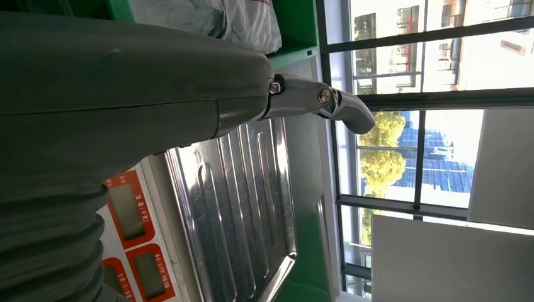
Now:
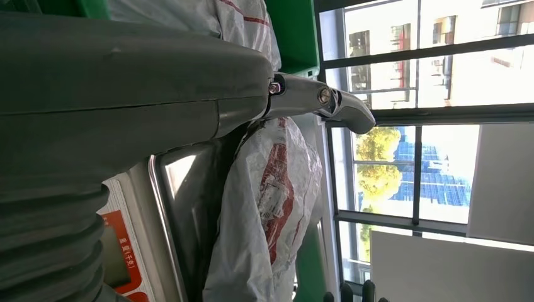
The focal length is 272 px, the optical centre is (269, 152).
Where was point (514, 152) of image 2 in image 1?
[519, 138]
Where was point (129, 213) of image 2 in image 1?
[143, 173]
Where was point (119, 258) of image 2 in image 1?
[135, 212]
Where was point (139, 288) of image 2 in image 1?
[153, 240]
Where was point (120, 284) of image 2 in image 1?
[136, 236]
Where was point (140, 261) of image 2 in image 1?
[152, 216]
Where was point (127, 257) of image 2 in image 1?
[142, 212]
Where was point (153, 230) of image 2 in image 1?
[164, 190]
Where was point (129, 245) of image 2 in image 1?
[144, 201]
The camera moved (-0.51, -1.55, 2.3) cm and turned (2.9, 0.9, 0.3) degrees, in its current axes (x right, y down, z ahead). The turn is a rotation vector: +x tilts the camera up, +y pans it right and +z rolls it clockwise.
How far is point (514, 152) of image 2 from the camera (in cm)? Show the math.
Same point in image 1: (519, 138)
Lens distortion: small
Without the rotation = (519, 138) rotated by (-2.9, -0.9, -0.3) degrees = (511, 151)
Parallax in x = 511 - 514 = -3 px, too small to triangulate
Depth: about 227.7 cm
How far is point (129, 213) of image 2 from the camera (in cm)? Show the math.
Same point in image 1: (143, 173)
Lens distortion: small
Without the rotation = (143, 173) rotated by (-2.9, -0.9, -0.3) degrees = (137, 188)
Parallax in y = 188 - 213 = -25 px
Pixels from centre = 188 - 152 = 36 px
Depth = (focal length * move down - pixels from centre * move ahead) / parallax = (272 * (-1.55) - 36 * 2.3) / (-25) = (-421.6 - 82.8) / (-25) = -504.4 / (-25) = 20.2 cm
